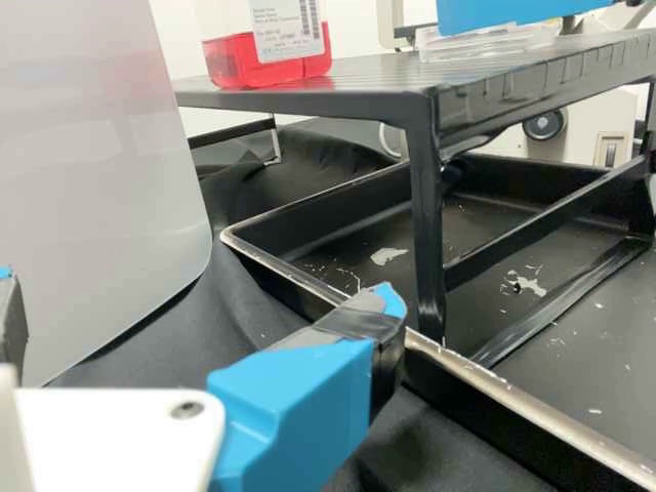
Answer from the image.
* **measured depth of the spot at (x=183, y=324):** 12.7 in
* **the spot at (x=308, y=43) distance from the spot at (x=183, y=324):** 8.2 in
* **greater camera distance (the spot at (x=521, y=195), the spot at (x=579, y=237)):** the spot at (x=521, y=195)
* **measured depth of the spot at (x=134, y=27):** 11.9 in
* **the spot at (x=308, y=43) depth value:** 11.9 in
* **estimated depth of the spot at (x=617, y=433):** 8.0 in
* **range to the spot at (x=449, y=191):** 19.4 in
